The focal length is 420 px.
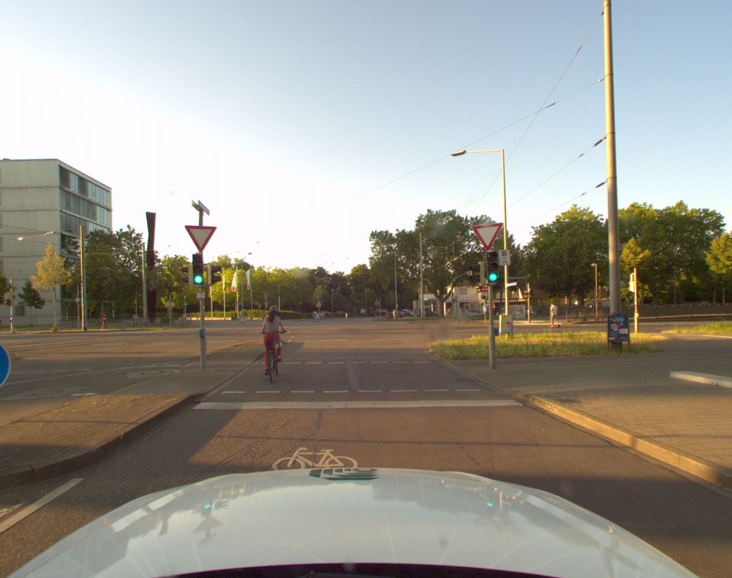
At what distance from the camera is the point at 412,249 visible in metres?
63.5

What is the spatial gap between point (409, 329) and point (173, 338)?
608 inches

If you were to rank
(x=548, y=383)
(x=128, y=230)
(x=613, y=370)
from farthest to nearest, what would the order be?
(x=128, y=230) → (x=613, y=370) → (x=548, y=383)

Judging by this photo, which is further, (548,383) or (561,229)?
(561,229)

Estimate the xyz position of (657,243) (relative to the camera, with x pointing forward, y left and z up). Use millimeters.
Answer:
(58433, -38277, 5787)

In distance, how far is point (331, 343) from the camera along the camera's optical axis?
19.8 m

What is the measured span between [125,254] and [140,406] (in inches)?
2730

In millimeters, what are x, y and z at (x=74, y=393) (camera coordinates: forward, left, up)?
(8180, 6125, -2166)

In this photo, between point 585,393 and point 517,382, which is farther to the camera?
point 517,382

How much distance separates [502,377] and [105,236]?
77.3m

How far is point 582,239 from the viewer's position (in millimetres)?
58530

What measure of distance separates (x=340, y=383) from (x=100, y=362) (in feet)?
33.5

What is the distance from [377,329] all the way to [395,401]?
72.4ft

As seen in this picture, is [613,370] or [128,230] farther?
[128,230]

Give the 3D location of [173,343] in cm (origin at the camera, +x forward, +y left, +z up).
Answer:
(2110, 1019, -286)

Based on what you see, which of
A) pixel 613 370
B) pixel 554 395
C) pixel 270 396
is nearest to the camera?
pixel 554 395

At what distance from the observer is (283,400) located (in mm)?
7279

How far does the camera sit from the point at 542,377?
9.47 meters

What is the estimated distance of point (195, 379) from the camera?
31.4 ft

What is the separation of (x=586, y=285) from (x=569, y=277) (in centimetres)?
357

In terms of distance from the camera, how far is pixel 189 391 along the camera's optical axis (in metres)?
7.77

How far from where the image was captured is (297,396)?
303 inches

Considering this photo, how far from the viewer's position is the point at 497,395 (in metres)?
7.89
